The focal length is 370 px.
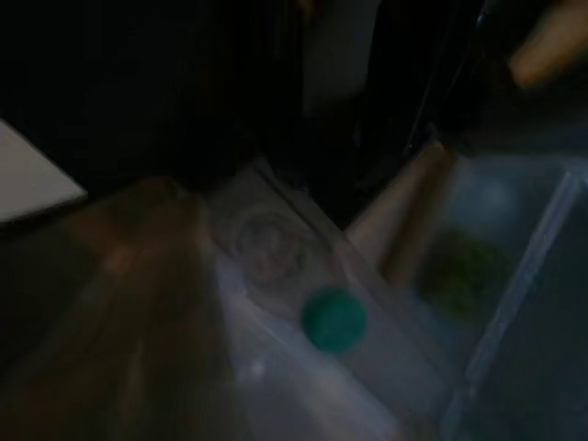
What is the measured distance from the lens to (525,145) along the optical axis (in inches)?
13.40

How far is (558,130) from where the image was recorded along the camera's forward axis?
30.4 cm

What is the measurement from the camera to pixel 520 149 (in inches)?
13.75

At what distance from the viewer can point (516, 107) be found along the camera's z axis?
331mm

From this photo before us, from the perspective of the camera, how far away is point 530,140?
33.0 cm
